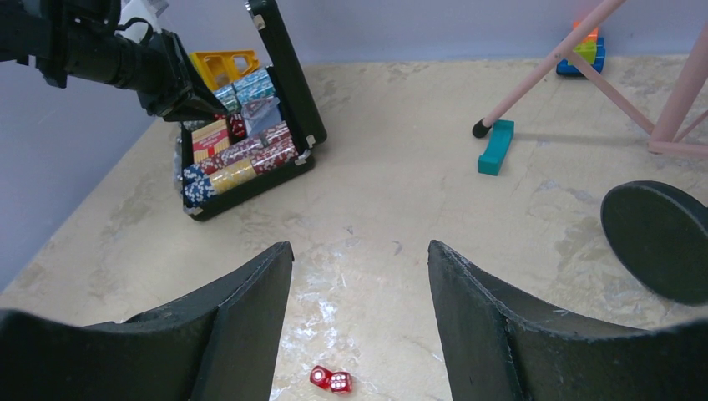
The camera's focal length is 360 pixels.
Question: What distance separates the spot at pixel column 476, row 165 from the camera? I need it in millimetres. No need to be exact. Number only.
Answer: 474

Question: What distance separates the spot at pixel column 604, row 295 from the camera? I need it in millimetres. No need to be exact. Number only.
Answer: 342

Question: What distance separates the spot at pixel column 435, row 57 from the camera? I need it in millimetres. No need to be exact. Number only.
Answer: 649

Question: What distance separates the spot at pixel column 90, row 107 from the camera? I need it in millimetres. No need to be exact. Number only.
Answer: 716

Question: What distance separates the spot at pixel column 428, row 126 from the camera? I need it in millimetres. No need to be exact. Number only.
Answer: 540

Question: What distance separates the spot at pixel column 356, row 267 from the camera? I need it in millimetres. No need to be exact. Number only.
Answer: 436

